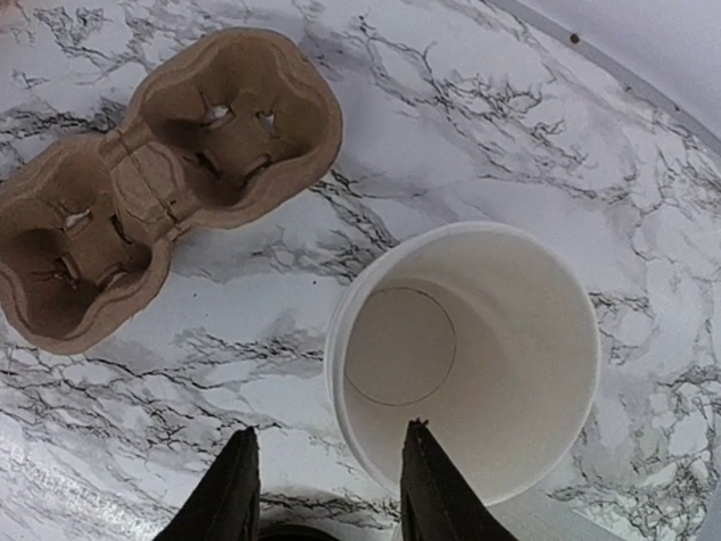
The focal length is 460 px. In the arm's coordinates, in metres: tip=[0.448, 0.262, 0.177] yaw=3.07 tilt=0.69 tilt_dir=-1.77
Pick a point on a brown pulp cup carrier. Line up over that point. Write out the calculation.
Brown pulp cup carrier: at (232, 126)
Where the gripper would land: (296, 374)
Offset right in the image ≈ -0.041 m
Offset up in the image ≈ 0.148 m
Image right, in the arm's axes = (cos(yaw), sin(yaw)) = (cos(3.07), sin(3.07)) = (-0.997, 0.072)
Image up, in the arm's axes = (-sin(yaw), cos(yaw)) = (-0.072, -0.997)
Move = offset right × image right + offset up × image up = -0.041 × (-0.997, 0.072) + 0.148 × (-0.072, -0.997) = (0.030, -0.151) m
New position = tip + move = (0.448, 0.262) + (0.030, -0.151) = (0.478, 0.111) m
Length of the move = √(0.030² + (-0.151)²) = 0.154 m
Lined up already (within 0.02 m)? 0.154 ≥ 0.02, so no
